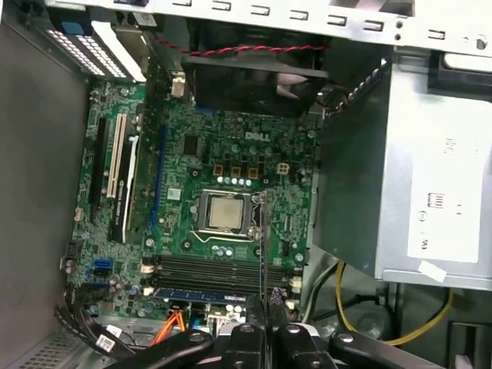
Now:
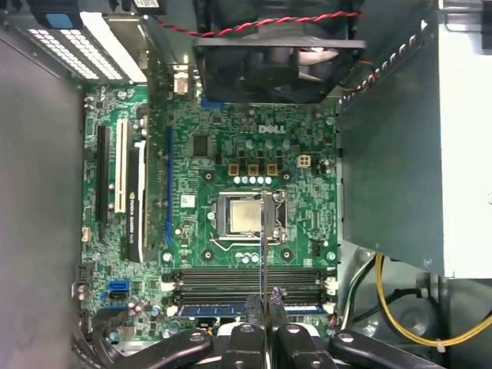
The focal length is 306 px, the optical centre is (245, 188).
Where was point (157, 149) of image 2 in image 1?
[149, 144]
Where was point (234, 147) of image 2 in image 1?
[221, 150]
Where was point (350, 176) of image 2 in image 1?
[324, 186]
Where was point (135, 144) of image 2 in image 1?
[130, 138]
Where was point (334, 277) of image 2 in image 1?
[300, 276]
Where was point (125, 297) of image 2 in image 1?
[108, 275]
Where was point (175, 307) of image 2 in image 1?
[151, 288]
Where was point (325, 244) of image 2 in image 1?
[294, 245]
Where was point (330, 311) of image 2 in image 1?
[292, 307]
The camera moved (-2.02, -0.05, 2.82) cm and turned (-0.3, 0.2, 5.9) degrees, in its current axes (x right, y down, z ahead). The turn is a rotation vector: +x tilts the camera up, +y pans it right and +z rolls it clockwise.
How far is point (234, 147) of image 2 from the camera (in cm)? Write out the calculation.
Same point in image 1: (221, 150)
Lens distortion: small
Corrected for the turn = (221, 150) rotated by (0.3, -0.2, -5.9) degrees = (216, 151)
Disparity in x = 216 − 234 = -18 px
Pixels from centre = 216 − 245 = -29 px
Depth = (focal length × move right − pixels from centre × move ahead) ÷ disparity = (306 × (-2.02) − (-29) × 2.82) ÷ (-18) = (-618.12 − (-81.78)) ÷ (-18) = -536.34 ÷ (-18) = 29.8 cm
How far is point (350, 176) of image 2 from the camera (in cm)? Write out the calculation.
Same point in image 1: (324, 186)
Lens distortion: small
Corrected for the turn = (324, 186) rotated by (0.3, -0.2, -5.9) degrees = (322, 176)
Disparity in x = 322 − 350 = -28 px
Pixels from centre = 322 − 245 = 77 px
Depth = (focal length × move right − pixels from centre × move ahead) ÷ disparity = (306 × (-2.02) − 77 × 2.82) ÷ (-28) = (-618.12 − 217.14) ÷ (-28) = -835.26 ÷ (-28) = 29.8 cm
